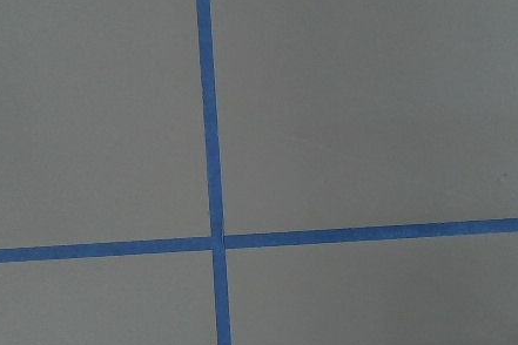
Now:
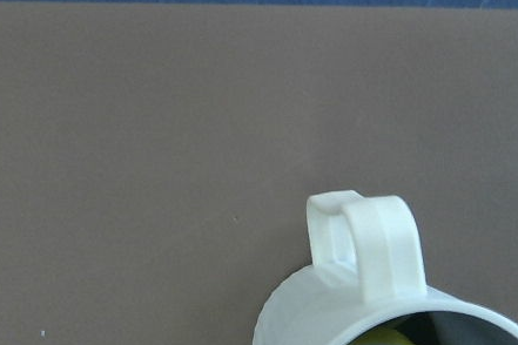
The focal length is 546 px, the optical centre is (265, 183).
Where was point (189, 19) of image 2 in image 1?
[455, 245]
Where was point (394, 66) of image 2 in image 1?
out of view
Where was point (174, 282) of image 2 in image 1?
out of view
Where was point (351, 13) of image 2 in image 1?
out of view
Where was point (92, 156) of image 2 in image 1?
[403, 327]
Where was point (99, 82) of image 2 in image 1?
[405, 285]
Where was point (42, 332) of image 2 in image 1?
out of view
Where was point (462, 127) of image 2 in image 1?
out of view
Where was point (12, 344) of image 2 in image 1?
out of view
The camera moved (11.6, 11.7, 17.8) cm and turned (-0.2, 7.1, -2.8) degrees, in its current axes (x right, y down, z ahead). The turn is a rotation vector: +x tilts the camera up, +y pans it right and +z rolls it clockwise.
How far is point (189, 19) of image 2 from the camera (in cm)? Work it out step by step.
In image 1: (455, 245)
Lens distortion: small
Corrected for the turn = (455, 245) rotated by (0.2, -7.1, 2.8) degrees = (379, 248)
Disparity in y = 248 − 19 = 229 px
Pixels from centre = 248 − 183 = 65 px
Depth = (focal length × move down − pixels from centre × move ahead) ÷ disparity = (546 × 11.7 − 65 × 17.8) ÷ 229 = (6388.2 − 1157) ÷ 229 = 5231.2 ÷ 229 = 22.8 cm
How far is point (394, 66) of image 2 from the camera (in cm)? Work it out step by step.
In image 1: out of view, so can't triangulate
Depth ≈ 23.8 cm
